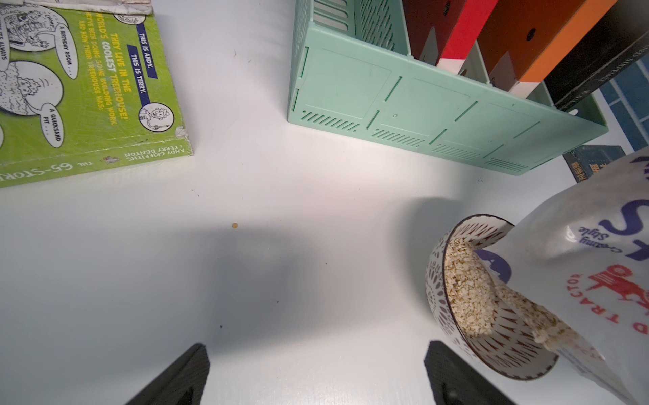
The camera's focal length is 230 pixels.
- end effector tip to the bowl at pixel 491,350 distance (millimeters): 170
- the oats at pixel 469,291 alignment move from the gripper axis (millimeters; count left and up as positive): [-136, -59]
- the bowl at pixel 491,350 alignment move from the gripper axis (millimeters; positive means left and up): [-139, -82]
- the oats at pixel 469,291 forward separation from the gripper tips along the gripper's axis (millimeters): 91
